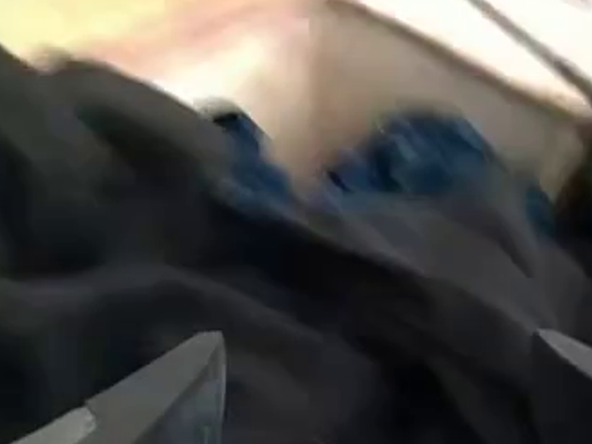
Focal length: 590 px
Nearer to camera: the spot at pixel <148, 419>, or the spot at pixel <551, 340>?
The spot at pixel <148, 419>.
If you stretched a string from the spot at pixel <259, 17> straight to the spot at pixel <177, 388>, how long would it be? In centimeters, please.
Roughly 25.4 cm.
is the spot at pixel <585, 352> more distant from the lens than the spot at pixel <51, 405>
No.
